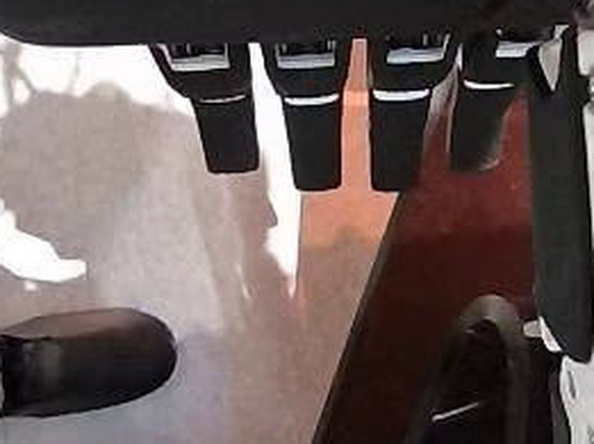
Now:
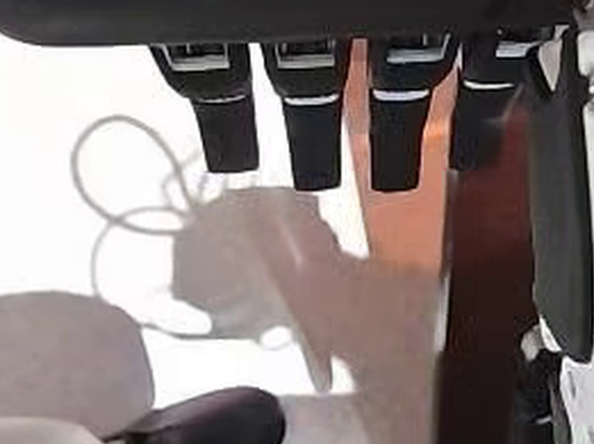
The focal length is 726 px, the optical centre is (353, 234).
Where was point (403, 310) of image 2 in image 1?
[319, 275]
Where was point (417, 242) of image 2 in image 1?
[349, 211]
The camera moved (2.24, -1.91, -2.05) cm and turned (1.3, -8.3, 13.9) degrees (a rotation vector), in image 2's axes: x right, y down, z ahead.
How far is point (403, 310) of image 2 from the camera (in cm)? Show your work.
Same point in image 1: (319, 275)
Lens distortion: small
With the camera's turn undone = (319, 275) rotated by (-1.3, 8.3, -13.9) degrees = (436, 286)
Disparity in x = 436 - 403 = 33 px
Pixels from centre = 436 - 353 = 83 px
Depth = (focal length · move right - pixels from centre · move ahead) / disparity = (726 · 2.24 - 83 · (-2.05)) / 33 = (1626.24 - (-170.15)) / 33 = 1796.39 / 33 = 54.4 cm
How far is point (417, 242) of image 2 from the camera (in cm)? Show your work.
Same point in image 1: (349, 211)
Lens distortion: small
With the camera's turn undone = (349, 211) rotated by (-1.3, 8.3, -13.9) degrees = (450, 216)
Disparity in x = 450 - 417 = 33 px
Pixels from centre = 450 - 353 = 97 px
Depth = (focal length · move right - pixels from centre · move ahead) / disparity = (726 · 2.24 - 97 · (-2.05)) / 33 = (1626.24 - (-198.85)) / 33 = 1825.09 / 33 = 55.3 cm
